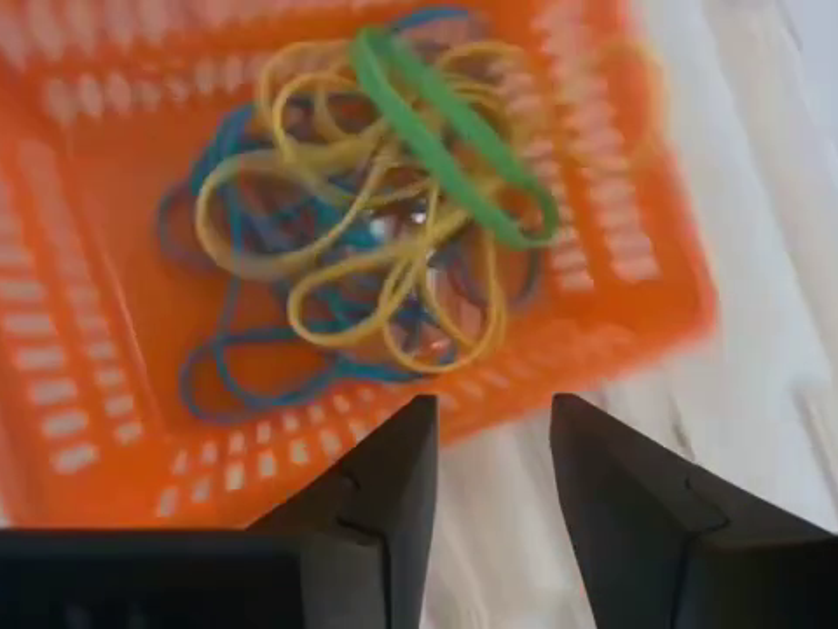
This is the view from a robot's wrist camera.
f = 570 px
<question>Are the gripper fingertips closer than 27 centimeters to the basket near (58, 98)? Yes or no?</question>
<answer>yes</answer>
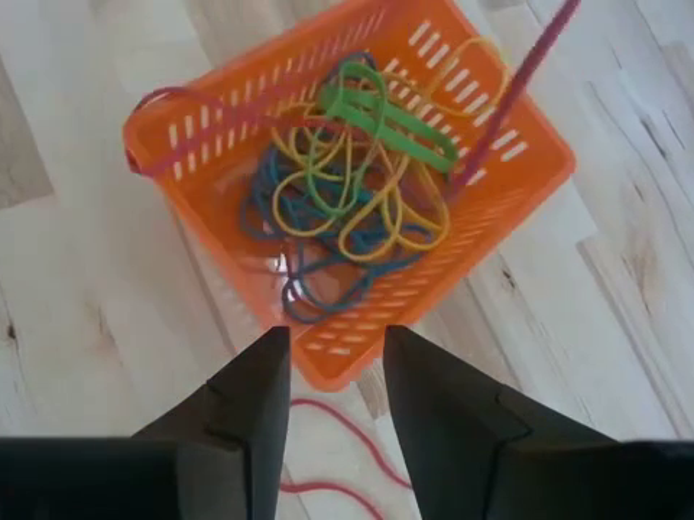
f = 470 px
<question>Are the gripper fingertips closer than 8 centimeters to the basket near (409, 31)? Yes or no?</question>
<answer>no</answer>
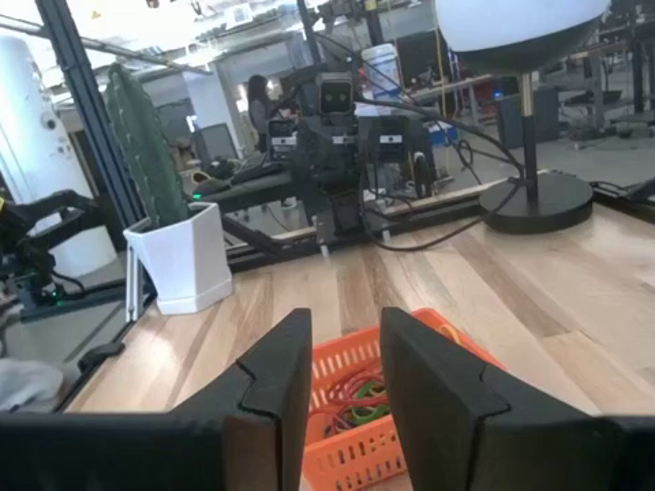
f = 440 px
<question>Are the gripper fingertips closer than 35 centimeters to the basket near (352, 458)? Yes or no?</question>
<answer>yes</answer>
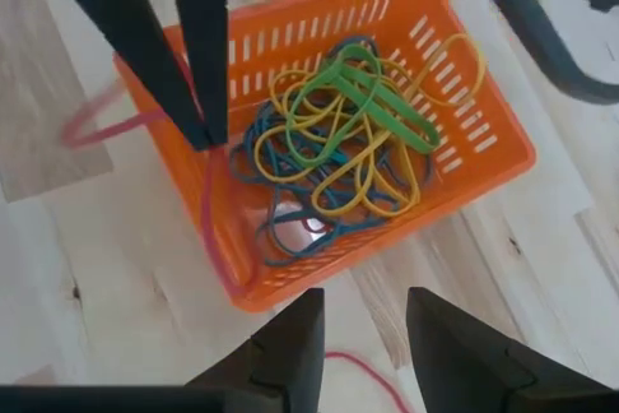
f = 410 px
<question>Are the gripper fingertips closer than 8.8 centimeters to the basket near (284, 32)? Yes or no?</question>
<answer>no</answer>
